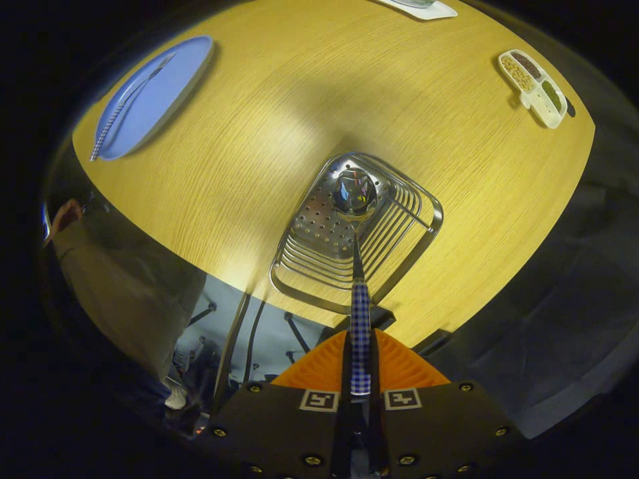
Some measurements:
1. Estimate how far the spoon near <358, 293> lies from the yellow wooden table near <304, 100> in the physical scene. In metres, please.
0.204 meters
2. For this image, determine the depth of the yellow wooden table near <304, 100>. In metres, please.
0.169 meters
3. Of the spoon near <358, 293> and pixel <265, 356>, which one is farther from the camera?
pixel <265, 356>
4. So how far is pixel <234, 199> from pixel <489, 382> (metres)?
0.763 meters
5. Report the depth value at pixel <489, 382>. In metres, please.
0.337 meters
6. the depth at pixel <425, 320> (metres)?
0.287 meters
7. Along the viewing direction, how far away is pixel <321, 133> (metres)?
0.184 meters
8. If you measured straight from pixel <425, 320> to pixel <265, 356> with a ruler, what would you get (metres)?
1.278 meters
